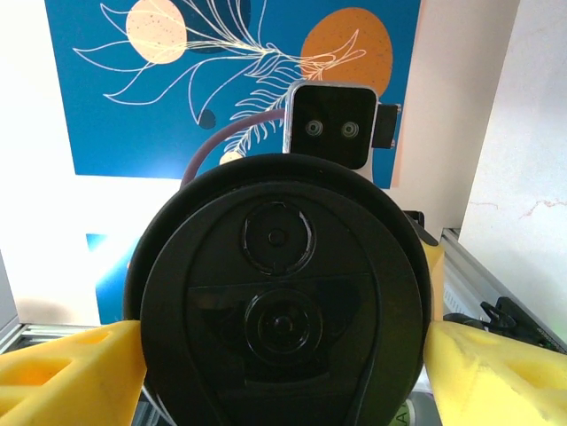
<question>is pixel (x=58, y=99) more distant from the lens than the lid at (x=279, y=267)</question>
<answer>yes</answer>
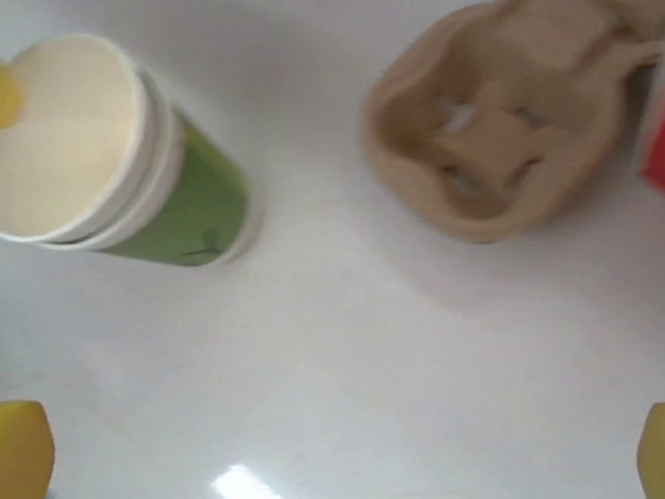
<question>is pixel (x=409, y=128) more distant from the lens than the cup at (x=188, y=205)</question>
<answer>yes</answer>
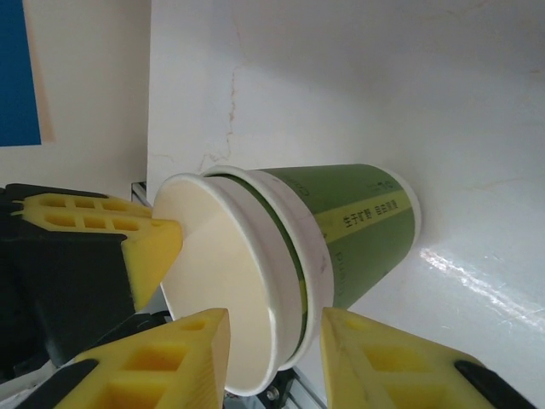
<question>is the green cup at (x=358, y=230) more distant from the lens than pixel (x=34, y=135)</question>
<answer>no</answer>
